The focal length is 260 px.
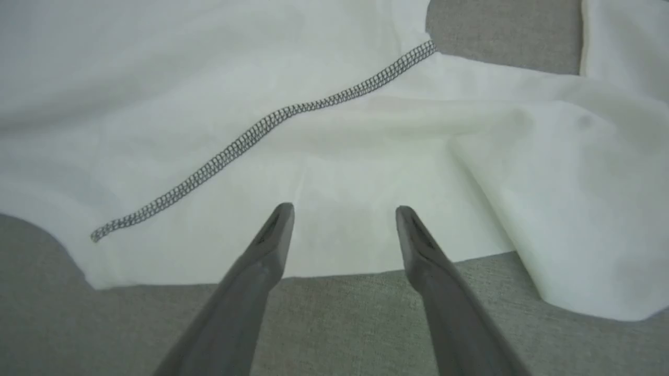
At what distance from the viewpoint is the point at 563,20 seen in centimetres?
14.7
